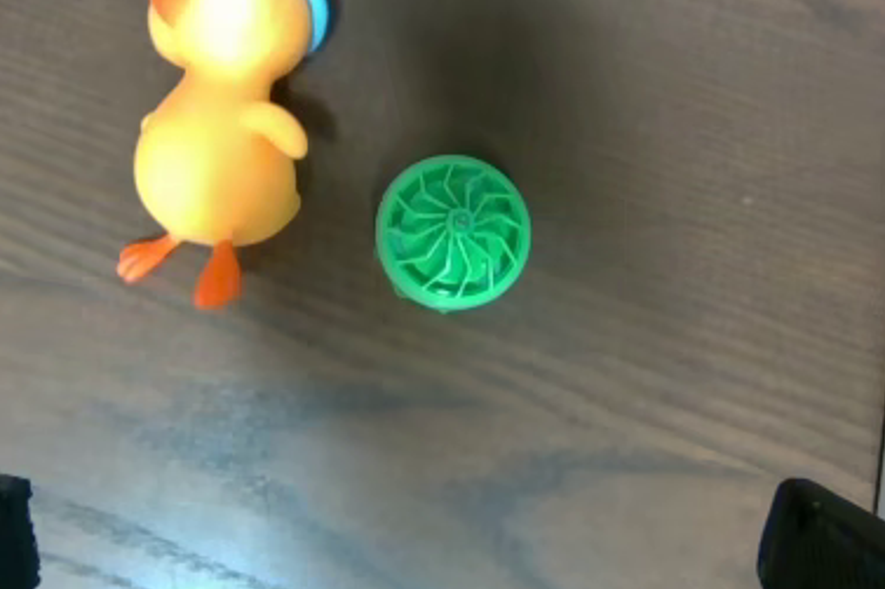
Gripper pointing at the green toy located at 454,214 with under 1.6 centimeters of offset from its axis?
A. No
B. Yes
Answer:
A
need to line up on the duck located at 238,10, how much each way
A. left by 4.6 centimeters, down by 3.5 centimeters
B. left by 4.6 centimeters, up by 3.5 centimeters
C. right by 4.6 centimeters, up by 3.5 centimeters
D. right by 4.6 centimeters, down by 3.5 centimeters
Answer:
B
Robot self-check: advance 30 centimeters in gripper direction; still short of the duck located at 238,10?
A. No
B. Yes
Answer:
A
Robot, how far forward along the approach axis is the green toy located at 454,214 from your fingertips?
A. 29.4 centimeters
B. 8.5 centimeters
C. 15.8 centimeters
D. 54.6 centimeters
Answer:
C
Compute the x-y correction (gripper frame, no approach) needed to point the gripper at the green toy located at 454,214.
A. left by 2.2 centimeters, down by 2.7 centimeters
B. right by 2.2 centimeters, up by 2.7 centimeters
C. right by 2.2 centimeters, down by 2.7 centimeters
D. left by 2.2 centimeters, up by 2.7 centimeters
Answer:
C
